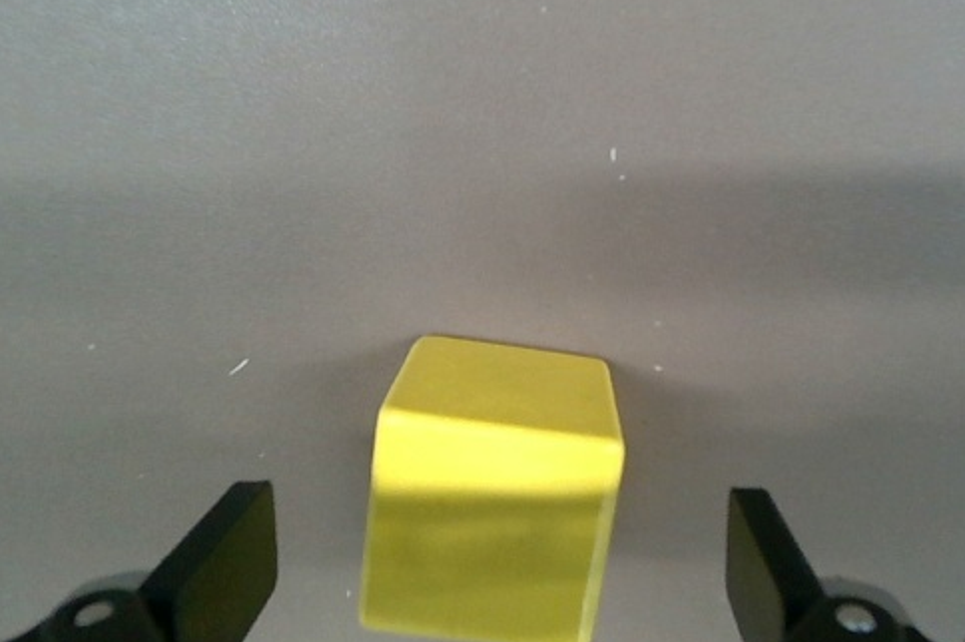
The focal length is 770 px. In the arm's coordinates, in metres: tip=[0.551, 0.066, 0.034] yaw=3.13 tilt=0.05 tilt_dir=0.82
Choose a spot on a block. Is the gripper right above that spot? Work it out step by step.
Block: pixel (495, 495)
Where the gripper would land: (508, 507)
Error right in the image ≈ -0.002 m
Error up in the image ≈ 0.006 m
Image right, in the arm's axes = (cos(yaw), sin(yaw)) = (cos(3.13), sin(3.13)) = (-1.000, 0.012)
Image up, in the arm's axes = (-sin(yaw), cos(yaw)) = (-0.012, -1.000)
Move = error right × image right + error up × image up = -0.002 × (-1.000, 0.012) + 0.006 × (-0.012, -1.000) = (0.002, -0.006) m
New position = tip + move = (0.551, 0.066) + (0.002, -0.006) = (0.553, 0.060) m
Length of the move = √(0.002² + (-0.006)²) = 0.006 m
Lined up (within 0.02 m)? 0.006 < 0.02, so yes
